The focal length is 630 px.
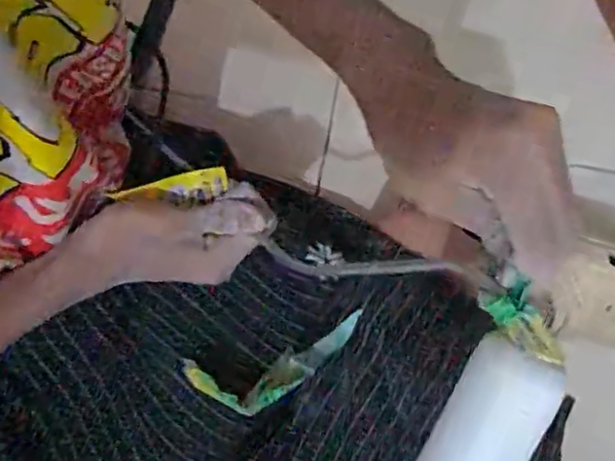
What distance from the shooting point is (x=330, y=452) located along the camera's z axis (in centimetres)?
43.8

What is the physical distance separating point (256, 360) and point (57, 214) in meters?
0.169

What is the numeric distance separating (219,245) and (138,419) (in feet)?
0.483

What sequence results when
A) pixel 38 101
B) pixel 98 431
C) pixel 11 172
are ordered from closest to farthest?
pixel 38 101 < pixel 11 172 < pixel 98 431

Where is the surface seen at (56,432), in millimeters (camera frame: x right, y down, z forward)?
(-170, 137, 428)

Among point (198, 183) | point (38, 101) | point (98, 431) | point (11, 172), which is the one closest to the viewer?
point (38, 101)

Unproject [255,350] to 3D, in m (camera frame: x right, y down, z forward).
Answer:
(-0.038, 0.086, 0.455)

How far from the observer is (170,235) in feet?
1.256

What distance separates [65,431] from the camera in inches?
16.90

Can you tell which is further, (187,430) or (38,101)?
(187,430)

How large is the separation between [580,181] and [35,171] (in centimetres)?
57.5

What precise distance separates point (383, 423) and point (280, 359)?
3.33 inches

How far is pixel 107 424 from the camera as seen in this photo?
1.425ft

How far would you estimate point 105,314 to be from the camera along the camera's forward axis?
441 mm

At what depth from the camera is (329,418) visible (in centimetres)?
44.3

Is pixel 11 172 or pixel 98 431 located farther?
pixel 98 431

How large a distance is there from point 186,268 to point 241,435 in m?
0.131

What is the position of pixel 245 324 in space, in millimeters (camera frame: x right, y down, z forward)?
(-45, 68, 462)

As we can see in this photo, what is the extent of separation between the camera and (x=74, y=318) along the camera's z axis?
435 mm

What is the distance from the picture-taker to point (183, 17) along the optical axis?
55.7 centimetres

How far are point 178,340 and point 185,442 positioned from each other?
2.73 inches

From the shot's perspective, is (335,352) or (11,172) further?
(335,352)

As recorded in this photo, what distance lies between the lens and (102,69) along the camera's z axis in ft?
1.240
